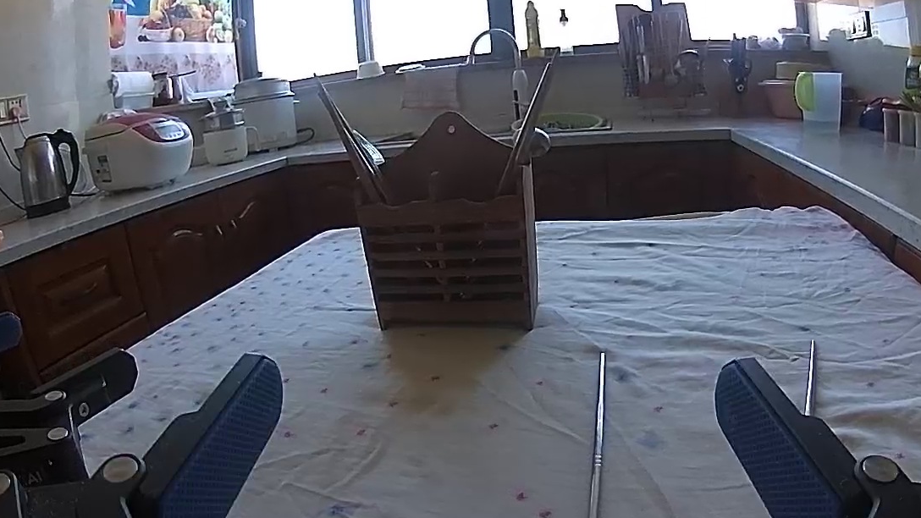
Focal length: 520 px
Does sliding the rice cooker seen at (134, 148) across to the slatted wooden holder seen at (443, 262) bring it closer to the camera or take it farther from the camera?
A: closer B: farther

A: closer

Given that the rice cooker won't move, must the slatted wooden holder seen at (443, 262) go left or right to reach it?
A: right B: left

B: left

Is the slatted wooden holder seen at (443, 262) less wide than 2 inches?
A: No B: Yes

A: No

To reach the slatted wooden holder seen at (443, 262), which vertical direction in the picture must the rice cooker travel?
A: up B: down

B: down

